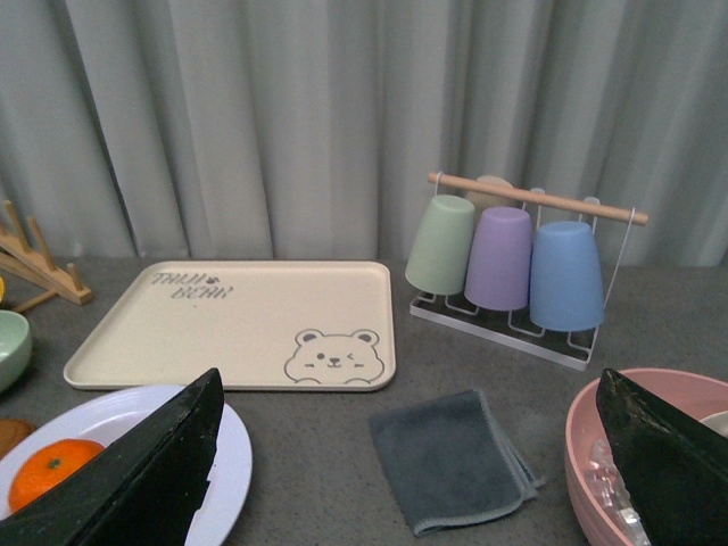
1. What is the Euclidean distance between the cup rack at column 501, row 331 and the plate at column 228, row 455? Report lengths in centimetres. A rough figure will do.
36
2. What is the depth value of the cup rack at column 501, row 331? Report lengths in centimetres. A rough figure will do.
58
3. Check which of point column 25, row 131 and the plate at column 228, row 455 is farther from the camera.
point column 25, row 131
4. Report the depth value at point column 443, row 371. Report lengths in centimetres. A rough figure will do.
53
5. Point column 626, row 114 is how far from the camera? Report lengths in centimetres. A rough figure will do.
66
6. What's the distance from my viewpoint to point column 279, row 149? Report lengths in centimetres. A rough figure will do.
67
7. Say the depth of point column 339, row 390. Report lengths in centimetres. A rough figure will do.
50
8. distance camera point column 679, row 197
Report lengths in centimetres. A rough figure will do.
70
